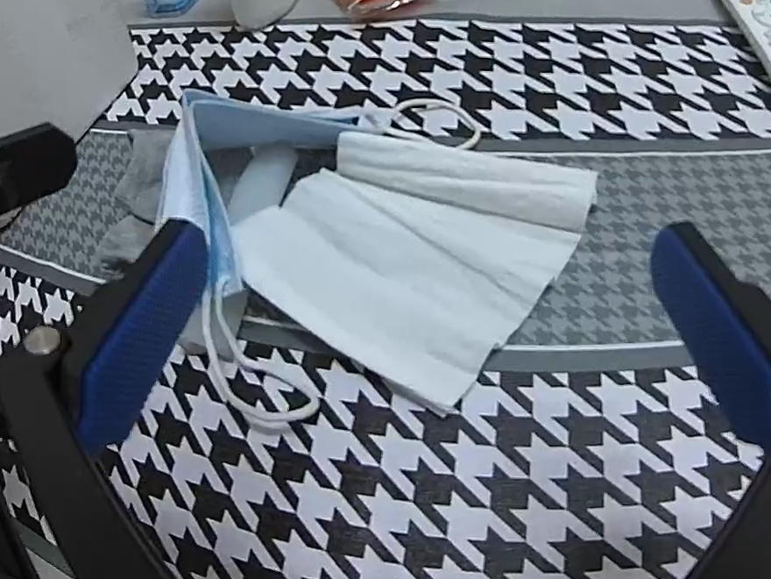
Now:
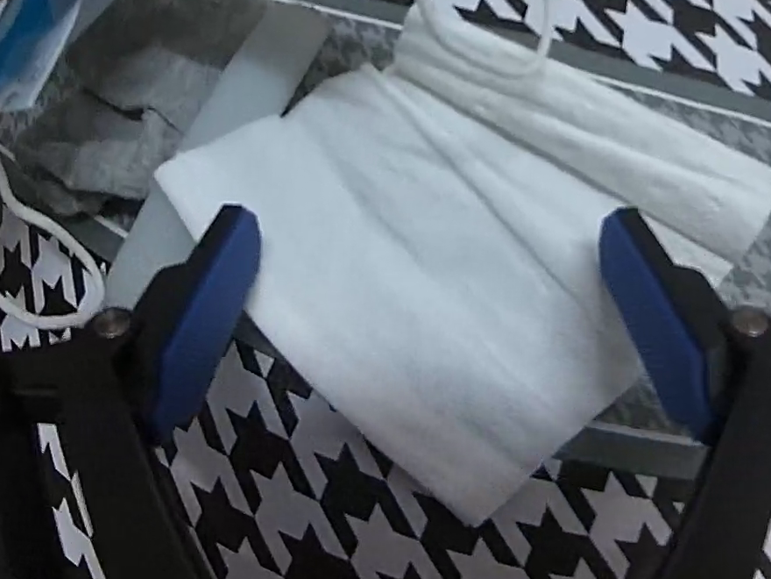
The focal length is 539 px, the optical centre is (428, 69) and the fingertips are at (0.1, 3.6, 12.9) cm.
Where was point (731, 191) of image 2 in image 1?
[565, 189]
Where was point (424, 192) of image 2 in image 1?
[375, 233]
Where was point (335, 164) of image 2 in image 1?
[317, 227]
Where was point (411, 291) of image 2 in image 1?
[380, 289]
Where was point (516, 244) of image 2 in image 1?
[438, 251]
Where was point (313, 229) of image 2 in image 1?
[314, 265]
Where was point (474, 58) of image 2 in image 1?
[387, 155]
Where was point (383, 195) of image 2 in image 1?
[351, 239]
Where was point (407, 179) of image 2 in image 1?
[363, 227]
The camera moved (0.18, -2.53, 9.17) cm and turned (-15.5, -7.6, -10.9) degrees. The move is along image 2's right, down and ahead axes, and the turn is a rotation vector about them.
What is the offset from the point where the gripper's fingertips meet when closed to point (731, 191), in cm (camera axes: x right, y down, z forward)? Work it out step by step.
Match in image 1: (565, 189)
Lens distortion: noticeable, but triangulation still works here
With the camera's turn undone = (565, 189) rotated by (15.5, 7.6, 10.9) degrees = (627, 74)
Parallax in y = 74 − 191 = -117 px
Pixels from centre = 74 − 69 = 5 px
Depth = (focal length × move down − pixels from centre × move ahead) ÷ parallax = (539 × (-2.53) − 5 × 9.17) ÷ (-117) = (-1363.67 − 45.85) ÷ (-117) = -1409.52 ÷ (-117) = 12.0 cm
Right of the camera ≈ 7.7 cm
Down from the camera ≈ 3.2 cm
Offset = (right, down, depth) − fingertips = (7.7, 3.2, 12.0) − (0.1, 3.6, 12.9) = (7.6, -0.4, -0.9) cm
Between the fingers? no
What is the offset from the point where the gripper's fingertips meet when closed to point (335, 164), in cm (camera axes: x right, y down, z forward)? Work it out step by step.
Match in image 1: (317, 227)
Lens distortion: too large to triangulate
Estimated depth ≈ 14.1 cm
Right of the camera = (x − centre x) × depth ÷ focal length = (335 − 428) × 14.1 ÷ 539 = -2.4 cm
Down from the camera = (y − centre y) × depth ÷ focal length = (164 − 69) × 14.1 ÷ 539 = 2.5 cm
Offset = (right, down, depth) − fingertips = (-2.4, 2.5, 14.1) − (0.1, 3.6, 12.9) = (-2.5, -1.1, 1.2) cm
Between the fingers? maybe
